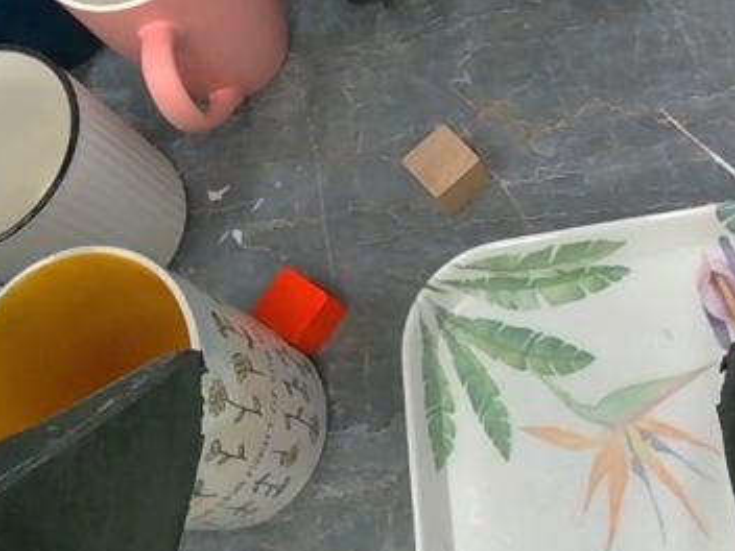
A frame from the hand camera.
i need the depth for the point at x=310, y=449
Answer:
37.5 centimetres.
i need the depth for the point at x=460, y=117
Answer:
41.3 centimetres.
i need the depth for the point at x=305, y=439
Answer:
36.6 centimetres.
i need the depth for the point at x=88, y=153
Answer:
35.8 centimetres.
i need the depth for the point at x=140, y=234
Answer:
40.1 centimetres.
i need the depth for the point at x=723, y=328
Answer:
34.6 centimetres.
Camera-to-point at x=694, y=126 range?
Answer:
37.9 centimetres.
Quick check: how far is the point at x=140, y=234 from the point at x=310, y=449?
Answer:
11.8 centimetres.
